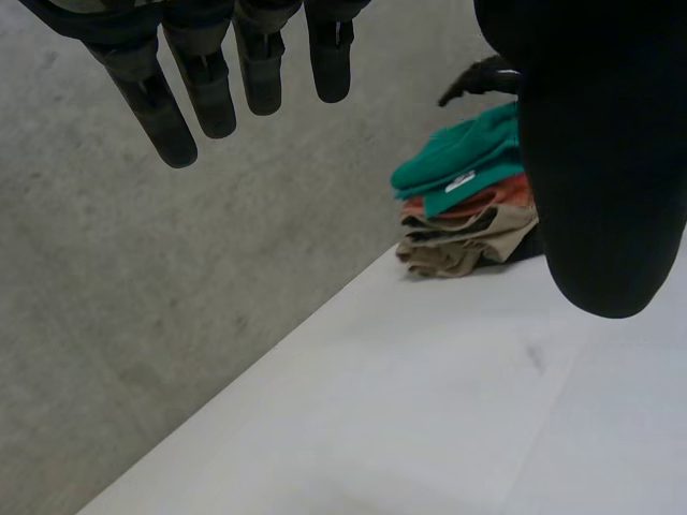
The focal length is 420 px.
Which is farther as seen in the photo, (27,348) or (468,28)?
(468,28)

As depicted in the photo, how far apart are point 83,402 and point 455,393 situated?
0.520 metres

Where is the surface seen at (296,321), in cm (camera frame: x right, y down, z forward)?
(-9.2, 11.7, 81.7)

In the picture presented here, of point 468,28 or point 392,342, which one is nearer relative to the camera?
point 392,342

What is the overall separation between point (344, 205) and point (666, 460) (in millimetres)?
749

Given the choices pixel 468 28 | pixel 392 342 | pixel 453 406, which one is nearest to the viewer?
pixel 453 406

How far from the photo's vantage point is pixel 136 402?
632 mm

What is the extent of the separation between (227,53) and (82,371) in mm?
608

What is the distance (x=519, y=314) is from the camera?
0.450 metres

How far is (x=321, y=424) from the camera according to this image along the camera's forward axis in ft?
1.471

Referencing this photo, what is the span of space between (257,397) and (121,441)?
214 mm

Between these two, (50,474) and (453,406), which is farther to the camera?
(50,474)

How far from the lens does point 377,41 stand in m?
1.059

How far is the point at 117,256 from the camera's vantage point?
25.23 inches

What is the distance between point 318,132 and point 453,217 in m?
0.441

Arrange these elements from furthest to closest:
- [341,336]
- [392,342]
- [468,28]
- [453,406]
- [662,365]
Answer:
1. [468,28]
2. [341,336]
3. [392,342]
4. [453,406]
5. [662,365]

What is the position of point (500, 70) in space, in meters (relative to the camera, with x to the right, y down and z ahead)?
(0.205, -0.251, 0.550)

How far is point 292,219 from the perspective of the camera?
2.763 ft

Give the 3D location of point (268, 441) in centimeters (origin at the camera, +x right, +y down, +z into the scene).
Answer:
(-8.5, 20.3, 47.2)

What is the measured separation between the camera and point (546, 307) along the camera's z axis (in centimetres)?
43.8

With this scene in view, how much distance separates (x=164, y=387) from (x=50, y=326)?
183mm

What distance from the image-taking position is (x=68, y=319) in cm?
59.3

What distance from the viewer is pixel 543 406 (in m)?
0.322
